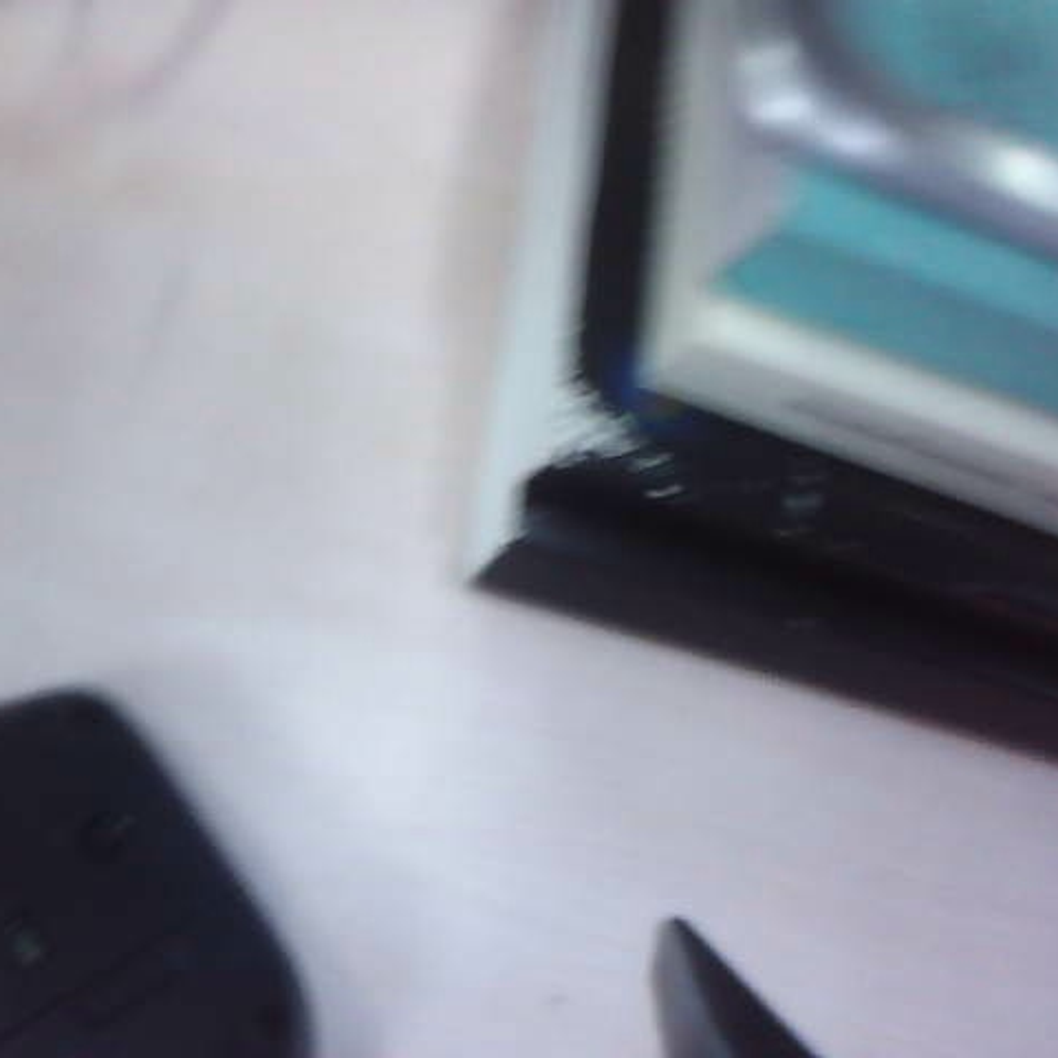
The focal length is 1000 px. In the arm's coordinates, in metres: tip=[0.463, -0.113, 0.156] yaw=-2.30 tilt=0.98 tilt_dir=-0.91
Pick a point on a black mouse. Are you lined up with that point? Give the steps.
Black mouse: pixel (25, 825)
Spot straight below the gripper: (202, 964)
Error right in the image ≈ -0.032 m
Error up in the image ≈ 0.021 m
Image right, in the arm's axes = (cos(yaw), sin(yaw)) = (cos(-2.30), sin(-2.30)) = (-0.666, -0.746)
Image up, in the arm's axes = (-sin(yaw), cos(yaw)) = (0.746, -0.666)
Move = error right · image right + error up · image up = -0.032 · (-0.666, -0.746) + 0.021 · (0.746, -0.666) = (0.037, 0.010) m
Target = tip + move = (0.463, -0.113) + (0.037, 0.010) = (0.500, -0.103) m
Distance to move = √(0.037² + 0.010²) = 0.038 m
Lined up (within 0.02 m)? 0.038 ≥ 0.02, so no
